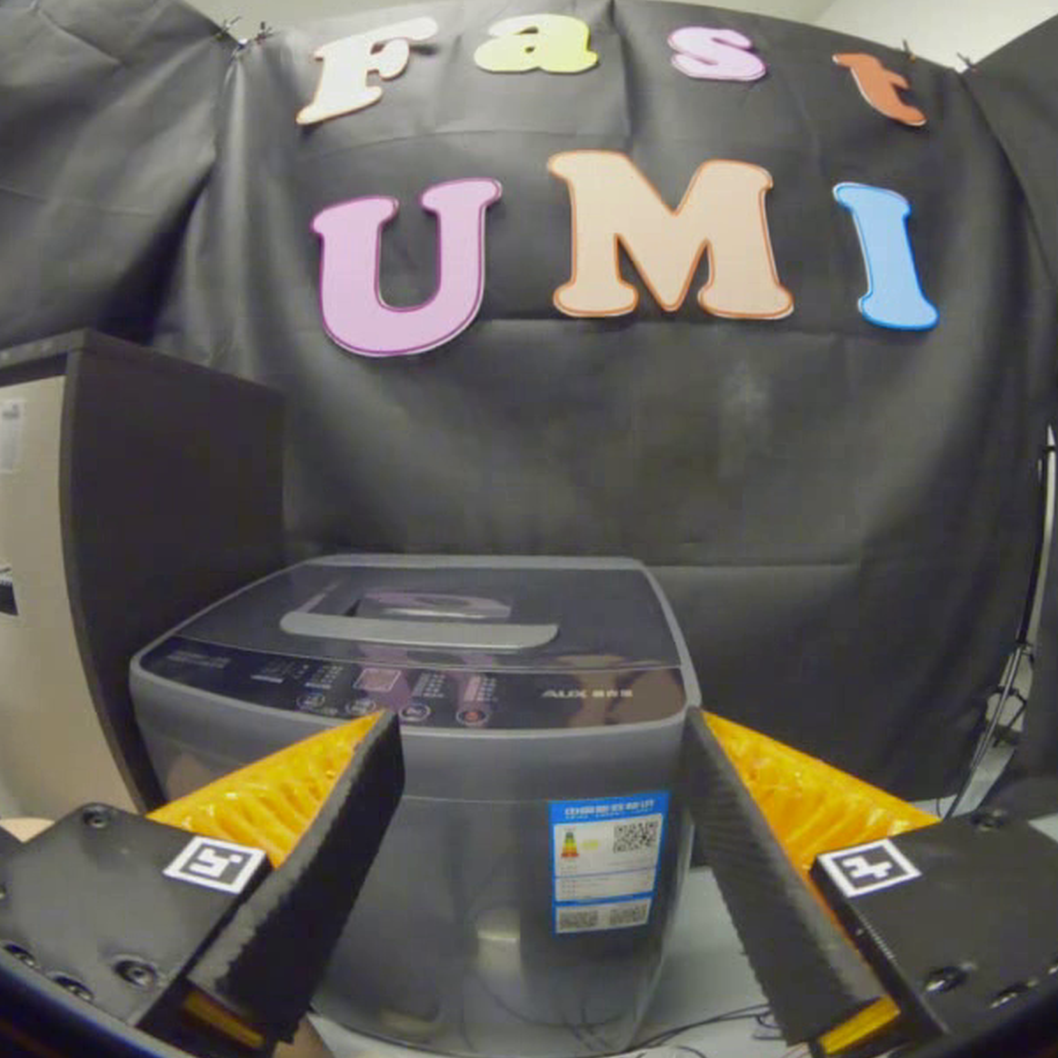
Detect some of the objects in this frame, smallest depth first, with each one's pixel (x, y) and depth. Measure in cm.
1. gray washing machine: [521, 893]; 27.9 cm
2. yellow letter: [720, 219]; 69.6 cm
3. blue letter: [894, 298]; 72.1 cm
4. purple letter: [353, 311]; 74.3 cm

